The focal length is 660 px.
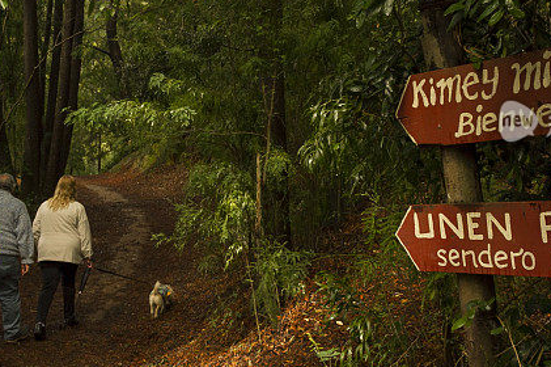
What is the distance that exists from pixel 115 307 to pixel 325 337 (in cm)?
515

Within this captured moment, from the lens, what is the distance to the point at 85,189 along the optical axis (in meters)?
19.8

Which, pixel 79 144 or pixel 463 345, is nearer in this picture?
pixel 463 345

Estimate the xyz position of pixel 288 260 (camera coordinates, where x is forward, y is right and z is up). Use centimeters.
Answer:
(648, 13, -73)

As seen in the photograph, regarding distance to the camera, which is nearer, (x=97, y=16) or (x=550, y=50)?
(x=550, y=50)

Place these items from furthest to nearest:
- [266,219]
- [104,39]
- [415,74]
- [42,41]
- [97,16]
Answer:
[104,39], [42,41], [266,219], [97,16], [415,74]

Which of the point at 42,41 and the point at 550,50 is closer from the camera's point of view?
the point at 550,50

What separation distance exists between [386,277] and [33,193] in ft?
32.8

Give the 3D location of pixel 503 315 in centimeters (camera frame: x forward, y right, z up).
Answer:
(357, 120, -69)

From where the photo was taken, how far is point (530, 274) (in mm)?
3122

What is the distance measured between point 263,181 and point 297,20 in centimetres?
164

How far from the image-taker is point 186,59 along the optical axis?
7.05 metres

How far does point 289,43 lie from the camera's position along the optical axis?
252 inches

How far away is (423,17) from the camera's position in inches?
140

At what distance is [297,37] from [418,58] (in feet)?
8.72

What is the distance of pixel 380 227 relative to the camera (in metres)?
5.06

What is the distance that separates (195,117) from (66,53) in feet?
32.4

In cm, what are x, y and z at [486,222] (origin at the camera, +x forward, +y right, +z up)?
(331, 104, -19)

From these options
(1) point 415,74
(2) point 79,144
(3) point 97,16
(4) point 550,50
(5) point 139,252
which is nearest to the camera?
(4) point 550,50

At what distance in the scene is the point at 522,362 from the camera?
3351 mm

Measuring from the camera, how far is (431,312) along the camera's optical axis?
480 cm

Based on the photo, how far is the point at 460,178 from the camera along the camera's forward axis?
3487 mm

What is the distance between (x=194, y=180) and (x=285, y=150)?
1.00 meters
